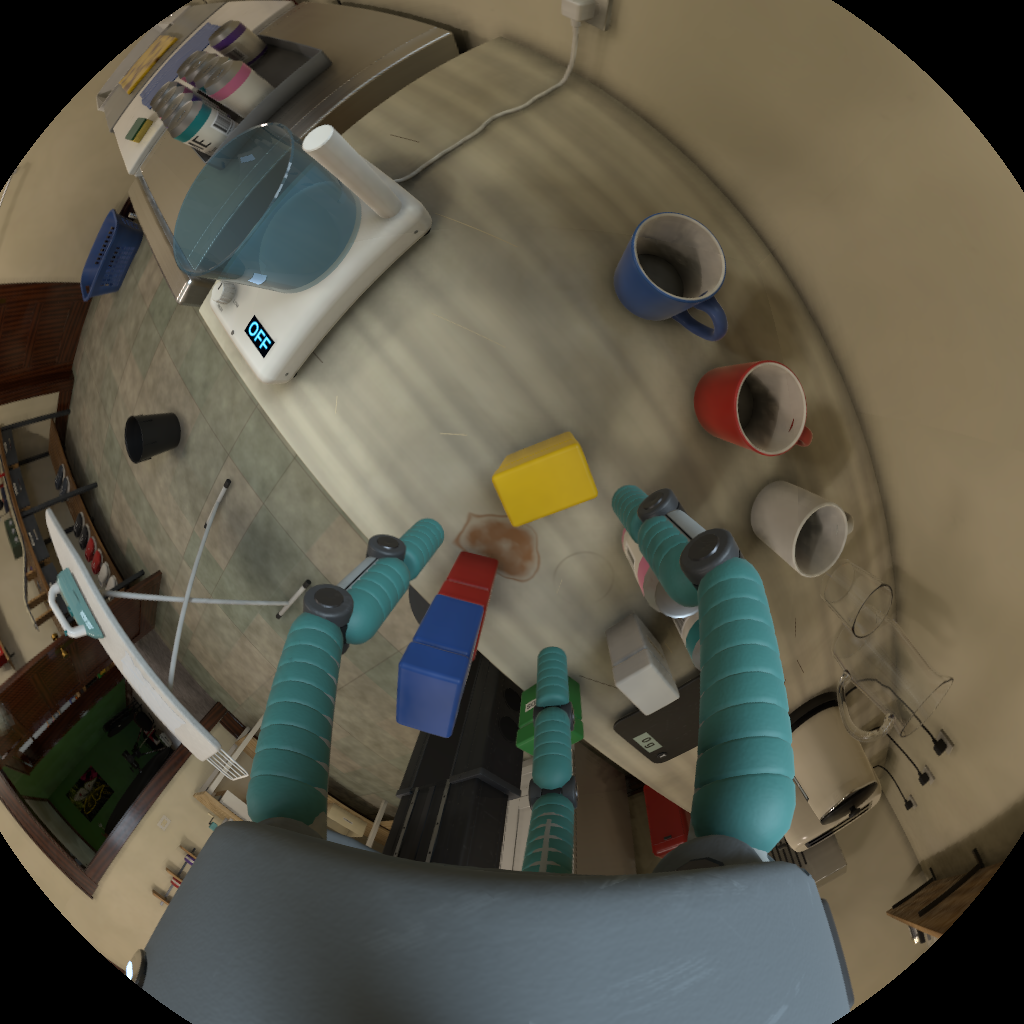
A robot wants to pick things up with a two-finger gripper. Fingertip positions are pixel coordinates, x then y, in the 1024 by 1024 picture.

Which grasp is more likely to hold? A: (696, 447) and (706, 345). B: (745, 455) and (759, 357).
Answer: B

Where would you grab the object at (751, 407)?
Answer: [[750, 456], [755, 356]]

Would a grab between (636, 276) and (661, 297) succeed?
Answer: No

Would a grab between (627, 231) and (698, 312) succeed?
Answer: Yes

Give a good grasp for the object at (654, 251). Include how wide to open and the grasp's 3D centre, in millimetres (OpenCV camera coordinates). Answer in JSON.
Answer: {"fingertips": [[615, 256], [681, 317]], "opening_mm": 90, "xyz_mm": [136, -223, 295]}

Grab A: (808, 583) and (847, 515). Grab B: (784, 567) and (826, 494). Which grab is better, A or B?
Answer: B

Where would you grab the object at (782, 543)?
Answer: [[784, 566], [824, 492]]

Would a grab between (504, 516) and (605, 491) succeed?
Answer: Yes

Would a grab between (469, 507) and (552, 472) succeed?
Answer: No

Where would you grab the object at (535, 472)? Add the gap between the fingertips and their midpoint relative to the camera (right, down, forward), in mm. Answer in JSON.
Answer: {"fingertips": [[526, 434], [569, 516]], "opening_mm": 79, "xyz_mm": [30, -29, 301]}

